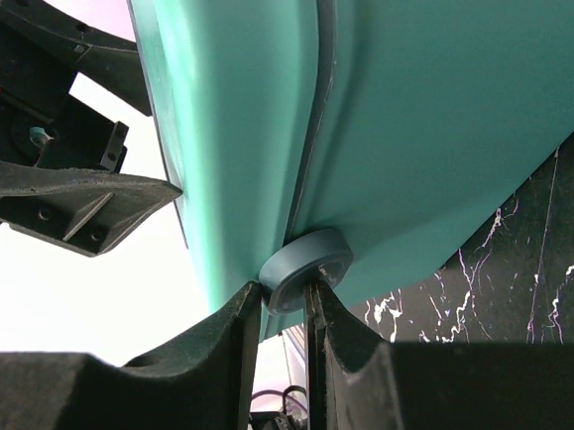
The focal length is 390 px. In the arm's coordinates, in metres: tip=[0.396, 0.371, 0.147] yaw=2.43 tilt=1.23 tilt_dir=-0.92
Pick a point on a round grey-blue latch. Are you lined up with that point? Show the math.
Round grey-blue latch: pixel (317, 257)
Where the gripper would land, going straight down: (533, 220)
Offset right in the picture ≈ 0.011 m, ignoring height (the point only appears left of the landing spot because of the viewpoint)
Offset up in the picture ≈ 0.020 m, ignoring height (the point only appears below the landing spot because of the viewpoint)
Picture right, in the arm's axes = (cos(yaw), sin(yaw)) = (cos(2.43), sin(2.43)) = (-0.757, 0.653)
Picture up, in the arm's axes = (-sin(yaw), cos(yaw)) = (-0.653, -0.757)
Move = offset right * picture right + offset up * picture up = 0.011 * (-0.757, 0.653) + 0.020 * (-0.653, -0.757) = (-0.021, -0.008) m
Goal = tip + move = (0.396, 0.371) + (-0.021, -0.008) = (0.375, 0.363) m
Length of the move = sqrt((-0.021)^2 + (-0.008)^2) = 0.022 m
Lined up (within 0.02 m)? 0.022 >= 0.02, so no
